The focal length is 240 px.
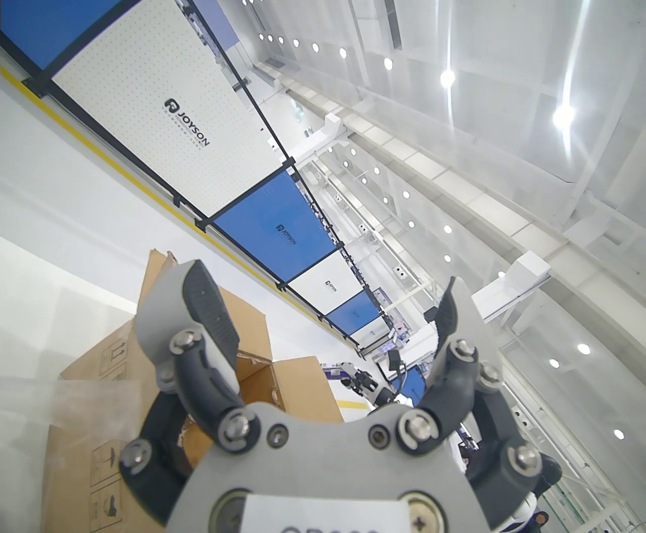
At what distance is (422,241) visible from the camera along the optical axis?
26.311ft

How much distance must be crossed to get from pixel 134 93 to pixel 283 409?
226.4cm

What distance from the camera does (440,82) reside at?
5.056 metres

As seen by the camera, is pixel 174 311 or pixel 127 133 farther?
pixel 127 133

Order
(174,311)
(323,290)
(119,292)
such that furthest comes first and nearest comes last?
(323,290) > (119,292) > (174,311)

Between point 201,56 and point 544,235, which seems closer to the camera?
point 201,56

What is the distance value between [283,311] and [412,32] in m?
6.132

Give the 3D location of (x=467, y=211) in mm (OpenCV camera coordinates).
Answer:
(3539, -1410, 6154)

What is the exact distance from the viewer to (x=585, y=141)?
144.63 inches

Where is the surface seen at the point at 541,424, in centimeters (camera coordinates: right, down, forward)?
(548.5, 412.0, 578.3)

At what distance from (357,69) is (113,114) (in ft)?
22.932

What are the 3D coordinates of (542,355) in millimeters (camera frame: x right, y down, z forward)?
(5742, 2421, 6192)

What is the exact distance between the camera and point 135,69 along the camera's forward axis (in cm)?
149.7

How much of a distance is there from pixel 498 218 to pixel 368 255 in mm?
3695

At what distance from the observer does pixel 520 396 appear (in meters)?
6.241

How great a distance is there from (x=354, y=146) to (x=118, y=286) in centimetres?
823.3

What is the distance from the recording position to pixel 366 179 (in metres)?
8.387

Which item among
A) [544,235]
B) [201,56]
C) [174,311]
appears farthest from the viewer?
[544,235]

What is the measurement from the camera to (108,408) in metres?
0.213

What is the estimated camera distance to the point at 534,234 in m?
4.856

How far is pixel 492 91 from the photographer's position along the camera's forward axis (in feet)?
14.522

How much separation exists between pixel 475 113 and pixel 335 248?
4511 millimetres
